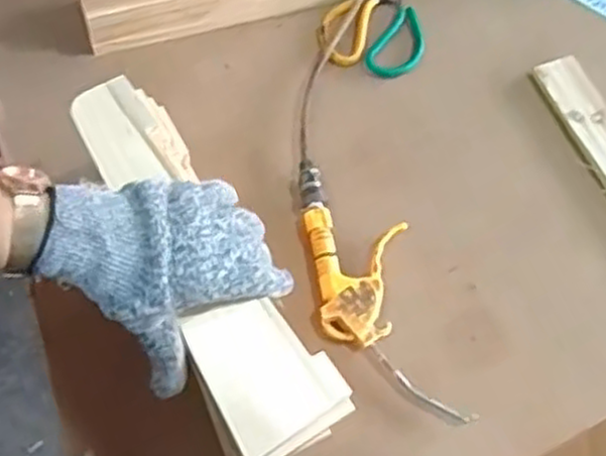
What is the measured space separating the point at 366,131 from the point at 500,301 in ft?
0.731

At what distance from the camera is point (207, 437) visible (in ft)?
2.028

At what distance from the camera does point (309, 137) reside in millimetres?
768

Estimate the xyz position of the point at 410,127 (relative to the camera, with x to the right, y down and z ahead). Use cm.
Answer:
(11.3, -10.5, 78.6)

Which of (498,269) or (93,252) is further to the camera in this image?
(498,269)

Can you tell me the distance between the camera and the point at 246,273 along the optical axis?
504 millimetres

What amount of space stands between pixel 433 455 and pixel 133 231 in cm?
33.2

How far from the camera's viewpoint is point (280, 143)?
764 mm

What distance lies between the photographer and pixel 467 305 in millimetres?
691

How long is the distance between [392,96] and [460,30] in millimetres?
127

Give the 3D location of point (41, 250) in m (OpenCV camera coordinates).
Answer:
(-0.146, 0.013, 0.428)

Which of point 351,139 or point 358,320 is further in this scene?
point 351,139

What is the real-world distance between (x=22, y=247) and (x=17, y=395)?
42.57 inches

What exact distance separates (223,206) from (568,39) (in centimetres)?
51.0

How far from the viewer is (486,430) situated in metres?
0.640

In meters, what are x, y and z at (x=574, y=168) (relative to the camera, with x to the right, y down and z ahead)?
(0.278, -0.060, 0.768)

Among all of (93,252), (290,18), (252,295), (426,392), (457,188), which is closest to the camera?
(93,252)

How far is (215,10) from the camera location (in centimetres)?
80.1

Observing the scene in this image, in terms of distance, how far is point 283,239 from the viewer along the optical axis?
0.712 metres

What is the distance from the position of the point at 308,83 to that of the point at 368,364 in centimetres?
31.5

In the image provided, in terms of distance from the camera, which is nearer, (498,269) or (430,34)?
(498,269)

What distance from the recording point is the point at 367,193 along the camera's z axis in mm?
746

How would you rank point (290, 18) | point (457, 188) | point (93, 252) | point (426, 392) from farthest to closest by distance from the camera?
1. point (290, 18)
2. point (457, 188)
3. point (426, 392)
4. point (93, 252)
